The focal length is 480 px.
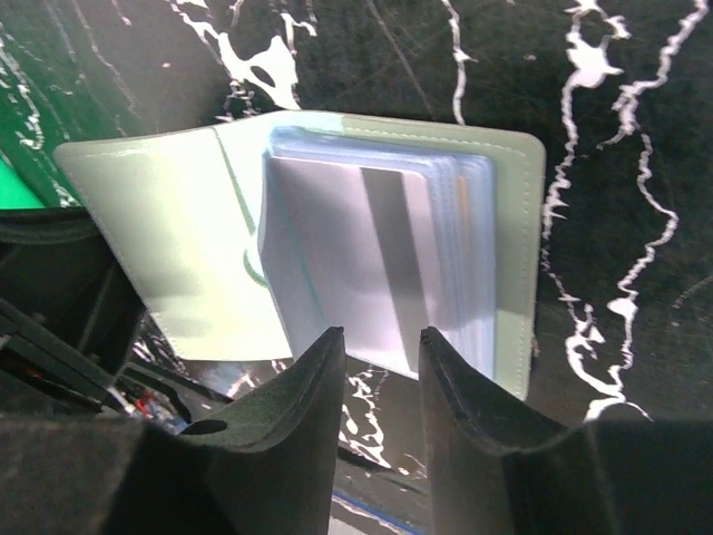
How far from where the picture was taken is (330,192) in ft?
0.49

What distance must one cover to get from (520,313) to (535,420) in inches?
3.37

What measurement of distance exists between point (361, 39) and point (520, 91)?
4.3 cm

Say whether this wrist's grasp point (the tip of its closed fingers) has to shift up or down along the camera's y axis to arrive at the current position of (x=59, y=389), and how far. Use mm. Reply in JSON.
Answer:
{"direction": "down", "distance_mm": 22}

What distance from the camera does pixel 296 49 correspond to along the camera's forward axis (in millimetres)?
137

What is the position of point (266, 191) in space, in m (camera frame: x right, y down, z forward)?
(-0.028, -0.024, 0.153)

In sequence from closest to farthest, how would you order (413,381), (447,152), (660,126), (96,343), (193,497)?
(193,497) < (660,126) < (447,152) < (96,343) < (413,381)

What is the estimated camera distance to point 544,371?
16.8 centimetres

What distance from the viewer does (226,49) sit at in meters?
0.15

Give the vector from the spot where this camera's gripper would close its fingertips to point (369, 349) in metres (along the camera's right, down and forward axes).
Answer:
(0.004, 0.013, 0.038)

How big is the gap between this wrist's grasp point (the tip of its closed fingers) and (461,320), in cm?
3.9

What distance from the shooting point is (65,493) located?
31mm

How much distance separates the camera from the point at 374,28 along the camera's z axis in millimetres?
120

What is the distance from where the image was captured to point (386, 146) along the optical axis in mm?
142

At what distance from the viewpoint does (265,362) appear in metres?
0.29

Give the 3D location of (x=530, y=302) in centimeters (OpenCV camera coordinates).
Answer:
(5.6, 1.1, 15.0)

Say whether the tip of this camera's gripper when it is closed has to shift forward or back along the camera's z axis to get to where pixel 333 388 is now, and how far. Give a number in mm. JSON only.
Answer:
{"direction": "back", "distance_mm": 37}

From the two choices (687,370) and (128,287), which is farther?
(128,287)

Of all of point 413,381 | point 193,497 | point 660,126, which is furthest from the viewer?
point 413,381

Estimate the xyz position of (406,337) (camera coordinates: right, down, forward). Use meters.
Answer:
(0.018, 0.025, 0.176)

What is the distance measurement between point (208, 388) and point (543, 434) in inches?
14.40

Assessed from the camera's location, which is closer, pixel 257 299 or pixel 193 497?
pixel 193 497

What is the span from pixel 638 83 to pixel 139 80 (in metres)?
0.17

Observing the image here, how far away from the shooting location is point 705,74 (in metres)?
0.09

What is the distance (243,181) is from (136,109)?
6.6 centimetres

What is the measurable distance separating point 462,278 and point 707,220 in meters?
0.07

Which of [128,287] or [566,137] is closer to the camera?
[566,137]
